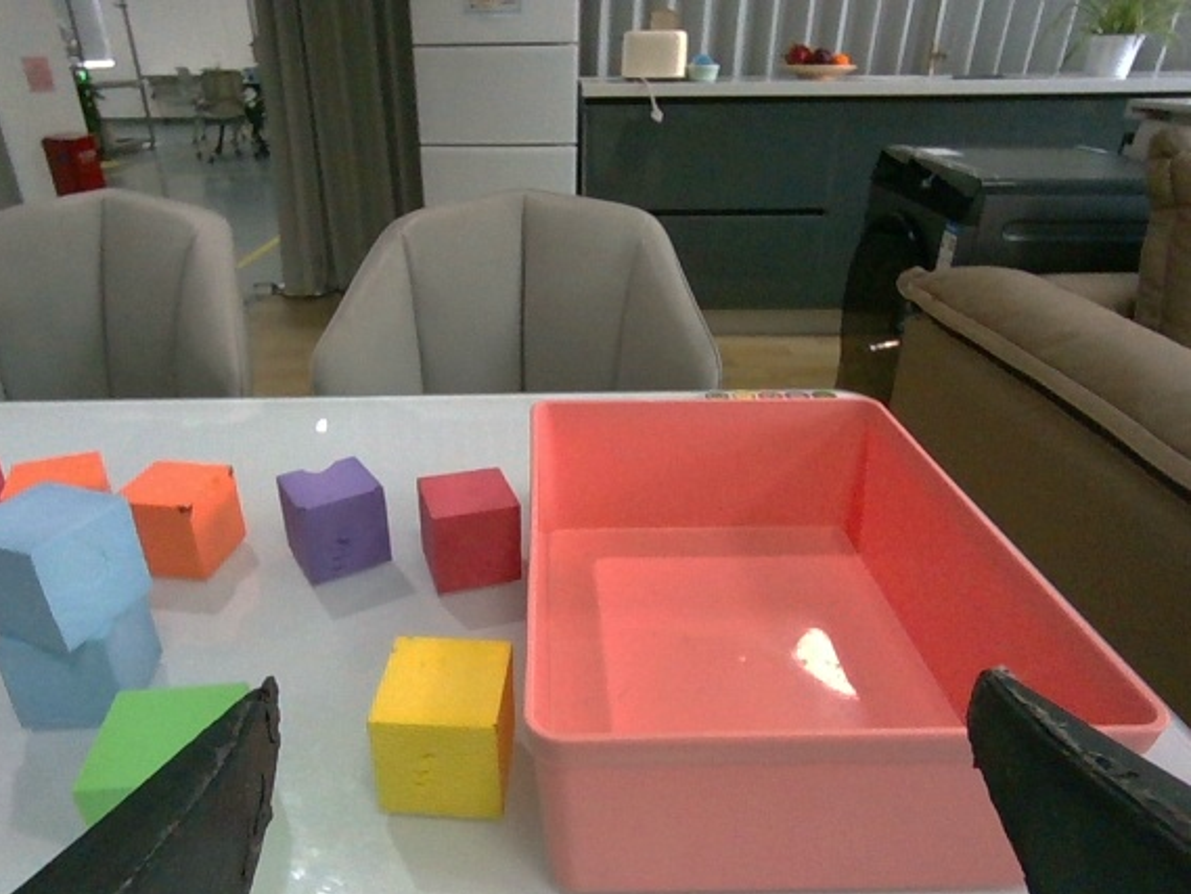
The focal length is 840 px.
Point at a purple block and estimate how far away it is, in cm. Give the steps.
Location: (333, 507)
Opposite edges: (324, 470), (349, 572)
Span in the image = √((349 − 324)² + (572 − 470)²) = 105 px
Physical span ≈ 7.4 cm
Depth = focal length × physical span ÷ span in the image = 840 × 7.4 ÷ 105 = 59.2 cm
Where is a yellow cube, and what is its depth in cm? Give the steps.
Location: (440, 721)
Opposite edges: (436, 815), (446, 640)
Span in the image = √((446 − 436)² + (815 − 640)²) = 175 px
Physical span ≈ 8.5 cm
Depth = focal length × physical span ÷ span in the image = 840 × 8.5 ÷ 175 = 40.8 cm
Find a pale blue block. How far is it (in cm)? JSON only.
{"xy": [49, 564], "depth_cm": 40.2}
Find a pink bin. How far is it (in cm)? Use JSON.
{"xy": [775, 601], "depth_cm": 55.2}
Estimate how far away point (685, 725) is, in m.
0.458
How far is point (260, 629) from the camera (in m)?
0.543
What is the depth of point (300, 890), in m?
0.376
